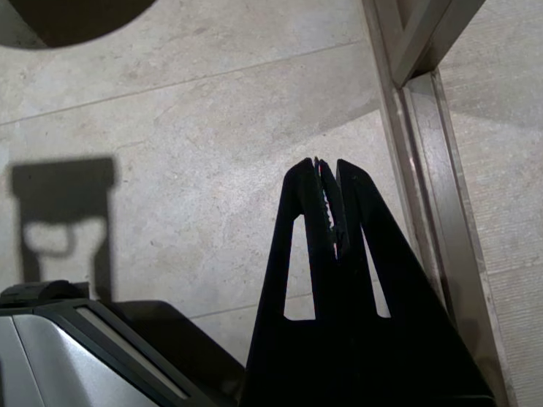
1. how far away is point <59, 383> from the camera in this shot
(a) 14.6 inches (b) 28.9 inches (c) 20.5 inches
a
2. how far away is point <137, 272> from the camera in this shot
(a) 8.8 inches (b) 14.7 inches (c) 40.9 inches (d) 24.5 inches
d
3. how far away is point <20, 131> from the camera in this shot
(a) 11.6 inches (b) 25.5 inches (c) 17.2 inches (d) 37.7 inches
b
